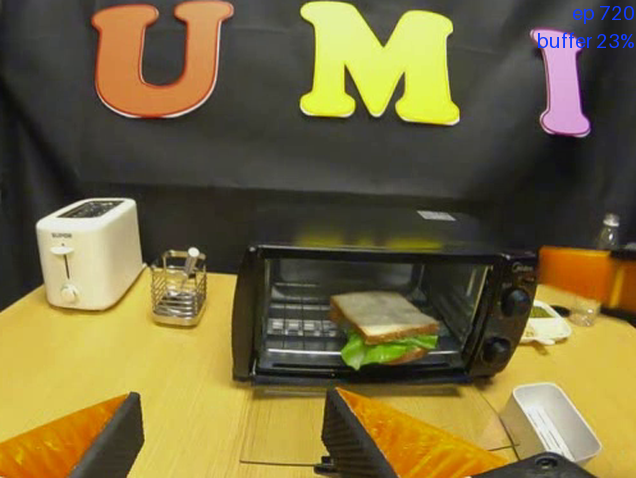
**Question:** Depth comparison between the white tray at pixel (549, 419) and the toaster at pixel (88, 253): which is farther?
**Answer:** The toaster is farther.

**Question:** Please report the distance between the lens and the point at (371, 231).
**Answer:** Looks like 46.0 centimetres.

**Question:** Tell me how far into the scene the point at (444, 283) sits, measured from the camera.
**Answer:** It's about 53.1 centimetres away.

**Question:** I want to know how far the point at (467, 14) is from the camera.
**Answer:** 74.1 centimetres.

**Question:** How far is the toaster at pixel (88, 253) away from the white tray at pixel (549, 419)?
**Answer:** It's about 63.3 centimetres.

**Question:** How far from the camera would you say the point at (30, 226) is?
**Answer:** Looks like 76.3 centimetres.

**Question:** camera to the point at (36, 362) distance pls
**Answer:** It's roughly 39.5 centimetres from the lens.

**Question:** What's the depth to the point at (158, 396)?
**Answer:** Maybe 39.4 centimetres.

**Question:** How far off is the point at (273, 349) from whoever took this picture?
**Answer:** I'd estimate 44.7 centimetres.

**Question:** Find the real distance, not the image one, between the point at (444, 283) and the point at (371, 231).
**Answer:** Best guess: 15.3 centimetres.

